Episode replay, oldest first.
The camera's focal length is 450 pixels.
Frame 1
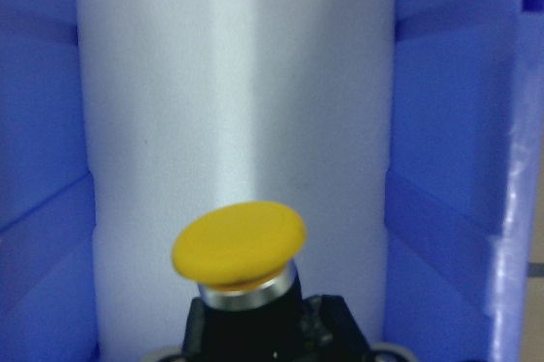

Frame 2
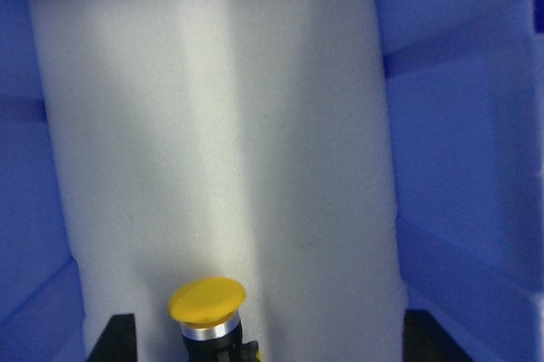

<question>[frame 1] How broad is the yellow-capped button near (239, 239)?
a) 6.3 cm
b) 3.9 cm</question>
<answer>b) 3.9 cm</answer>
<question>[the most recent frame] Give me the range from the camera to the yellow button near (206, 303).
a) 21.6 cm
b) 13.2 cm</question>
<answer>a) 21.6 cm</answer>
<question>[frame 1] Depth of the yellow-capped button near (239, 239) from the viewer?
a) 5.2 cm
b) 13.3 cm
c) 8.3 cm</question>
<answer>b) 13.3 cm</answer>
